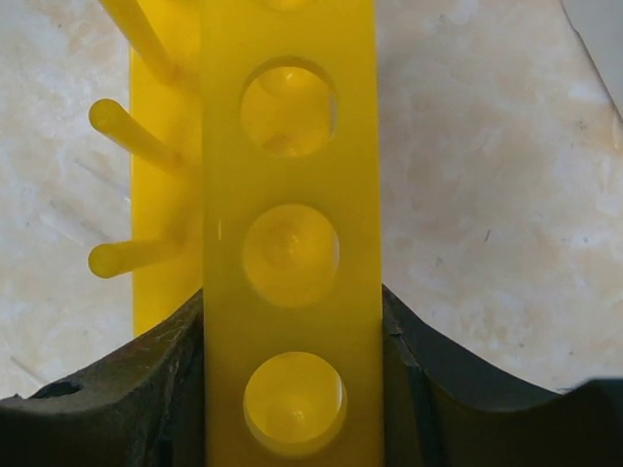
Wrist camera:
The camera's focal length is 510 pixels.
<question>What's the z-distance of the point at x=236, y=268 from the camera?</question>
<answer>Around 109 mm.</answer>
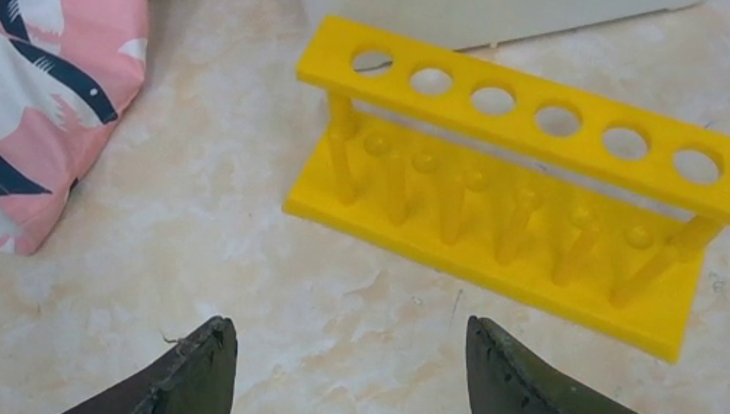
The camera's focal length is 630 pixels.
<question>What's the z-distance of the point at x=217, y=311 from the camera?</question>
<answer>Around 360 mm.</answer>
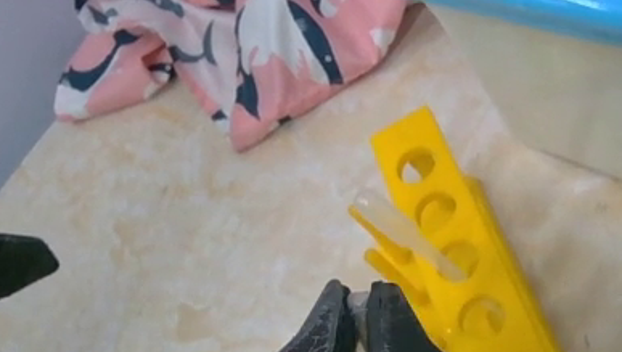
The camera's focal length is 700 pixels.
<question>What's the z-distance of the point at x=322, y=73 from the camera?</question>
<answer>Around 544 mm.</answer>
